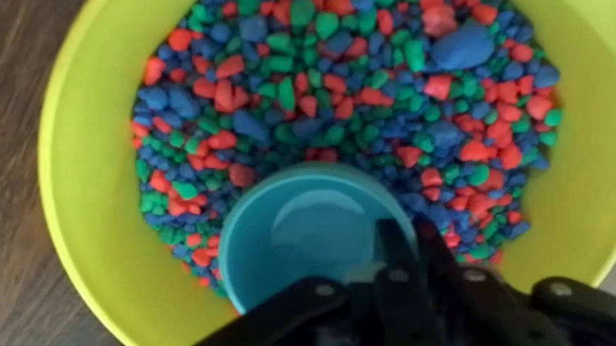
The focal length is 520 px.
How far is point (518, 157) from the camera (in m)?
0.17
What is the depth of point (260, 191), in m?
0.16
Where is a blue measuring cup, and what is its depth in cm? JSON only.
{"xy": [298, 238], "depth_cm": 17.6}
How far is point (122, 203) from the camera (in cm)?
17.3
